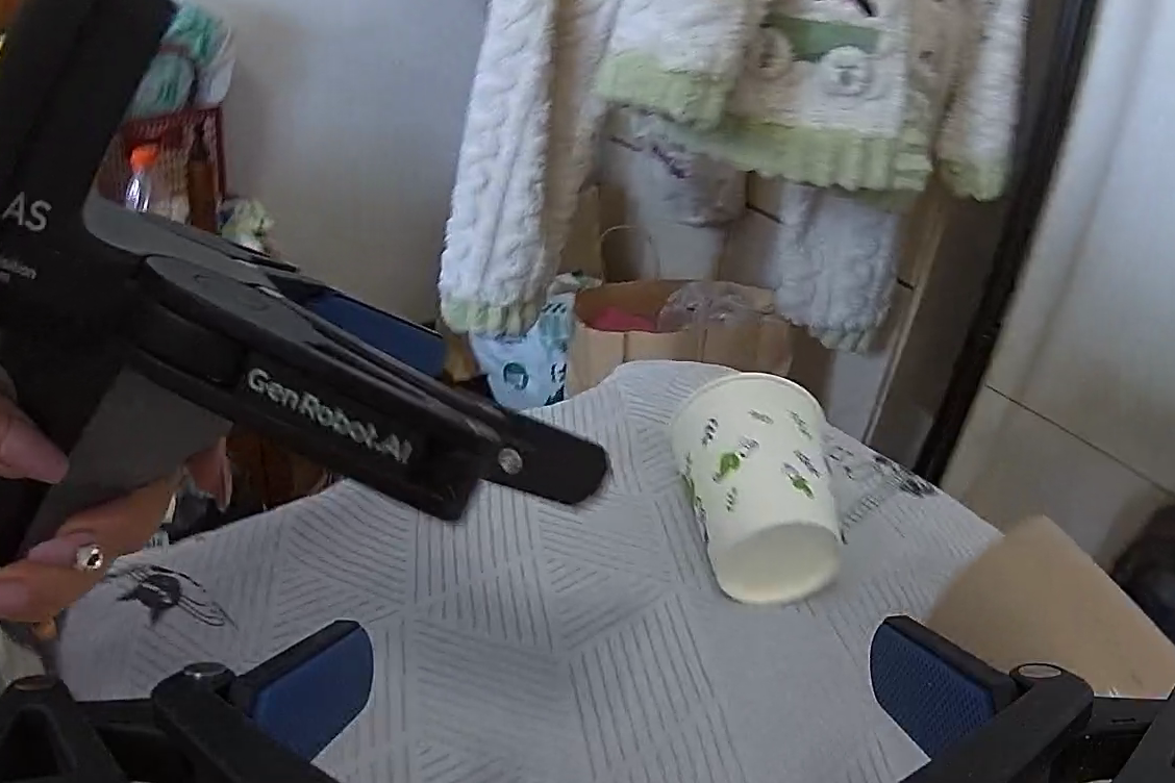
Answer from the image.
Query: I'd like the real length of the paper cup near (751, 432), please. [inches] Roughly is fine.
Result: 4 inches
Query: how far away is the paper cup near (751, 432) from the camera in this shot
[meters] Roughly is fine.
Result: 0.31 meters
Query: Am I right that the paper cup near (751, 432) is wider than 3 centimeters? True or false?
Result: True
